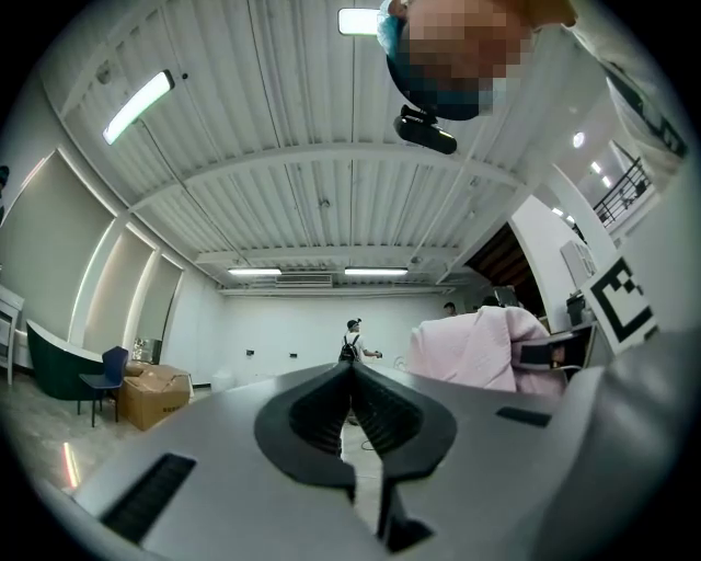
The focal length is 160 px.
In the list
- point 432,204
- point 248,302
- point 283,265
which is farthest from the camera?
point 248,302

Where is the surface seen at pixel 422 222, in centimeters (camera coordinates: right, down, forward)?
(118.0, -92.6, 246.6)

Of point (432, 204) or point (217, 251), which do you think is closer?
point (432, 204)

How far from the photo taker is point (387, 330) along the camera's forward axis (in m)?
4.06

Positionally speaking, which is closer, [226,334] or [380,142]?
[380,142]

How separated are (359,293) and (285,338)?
224.6 centimetres

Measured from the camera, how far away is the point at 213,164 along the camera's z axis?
4.396ft

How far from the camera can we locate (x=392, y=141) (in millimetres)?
1368

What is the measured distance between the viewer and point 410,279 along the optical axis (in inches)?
170.41

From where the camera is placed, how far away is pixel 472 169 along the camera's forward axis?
1358mm

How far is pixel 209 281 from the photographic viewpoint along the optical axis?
12.197 ft

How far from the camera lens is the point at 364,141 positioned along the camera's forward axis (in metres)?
1.38

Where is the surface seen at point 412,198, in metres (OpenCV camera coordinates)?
(0.867, -1.119, 2.055)

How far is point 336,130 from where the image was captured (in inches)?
50.13

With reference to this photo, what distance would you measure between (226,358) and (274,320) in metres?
1.80

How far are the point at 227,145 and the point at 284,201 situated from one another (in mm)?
994

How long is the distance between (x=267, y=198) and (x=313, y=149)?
3.397ft
